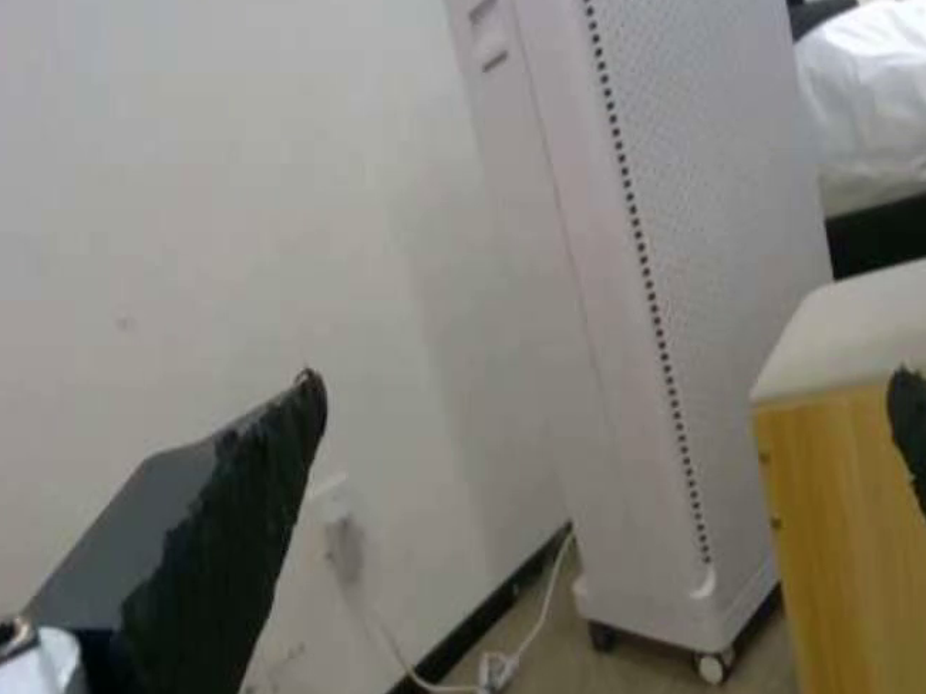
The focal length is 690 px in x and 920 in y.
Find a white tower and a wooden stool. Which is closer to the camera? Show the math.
White tower: at (637, 248), depth ≈ 96.4 cm
Wooden stool: at (888, 531), depth ≈ 72.1 cm
Depths: 72.1 < 96.4
Closer to the camera: wooden stool
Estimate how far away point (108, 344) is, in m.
1.052
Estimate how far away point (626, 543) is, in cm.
115.7
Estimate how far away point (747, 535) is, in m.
1.121
